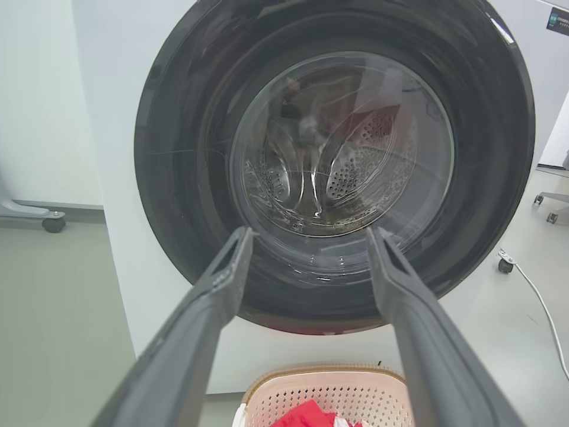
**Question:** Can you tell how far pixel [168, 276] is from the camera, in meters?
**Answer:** Around 0.430m.

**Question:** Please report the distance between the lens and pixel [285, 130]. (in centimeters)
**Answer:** It's 37.3cm away.

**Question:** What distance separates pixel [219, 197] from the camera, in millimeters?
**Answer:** About 381mm.

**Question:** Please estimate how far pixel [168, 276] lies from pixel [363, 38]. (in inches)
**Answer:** Roughly 15.5in.

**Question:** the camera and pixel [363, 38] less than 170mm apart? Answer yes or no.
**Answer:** No.

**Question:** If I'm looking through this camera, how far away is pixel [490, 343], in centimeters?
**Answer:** 76.8cm.

